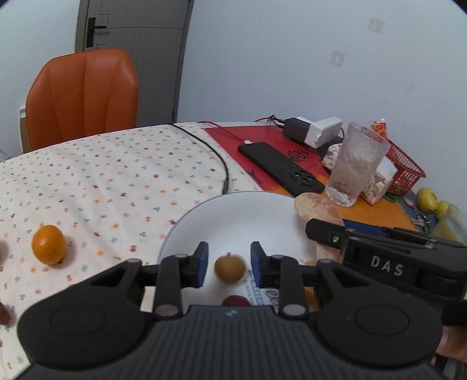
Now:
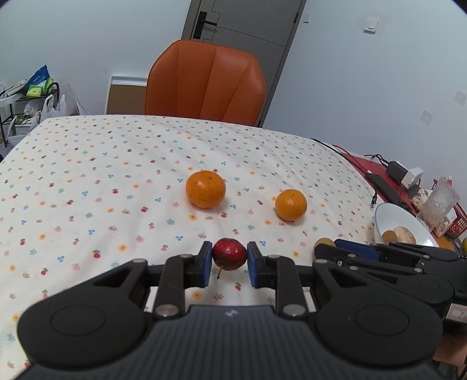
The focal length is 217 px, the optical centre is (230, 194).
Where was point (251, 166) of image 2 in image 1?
[45, 198]
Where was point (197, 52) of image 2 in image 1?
[67, 67]
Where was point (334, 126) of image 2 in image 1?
[240, 96]
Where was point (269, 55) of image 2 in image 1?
[167, 42]
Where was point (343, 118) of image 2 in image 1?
[246, 85]
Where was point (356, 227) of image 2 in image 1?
hidden
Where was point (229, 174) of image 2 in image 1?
[24, 216]
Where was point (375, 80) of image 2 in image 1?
[272, 35]
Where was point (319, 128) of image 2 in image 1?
[226, 102]
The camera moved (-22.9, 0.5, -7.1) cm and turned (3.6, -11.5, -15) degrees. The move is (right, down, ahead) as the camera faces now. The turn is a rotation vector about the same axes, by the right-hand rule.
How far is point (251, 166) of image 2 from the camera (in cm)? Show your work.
In image 1: (45, 198)
Lens distortion: too large to triangulate
Depth by eye ~ 33.1 cm
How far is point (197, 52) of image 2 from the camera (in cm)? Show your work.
In image 1: (67, 67)
Lens distortion: too large to triangulate
Depth by eye ~ 76.1 cm
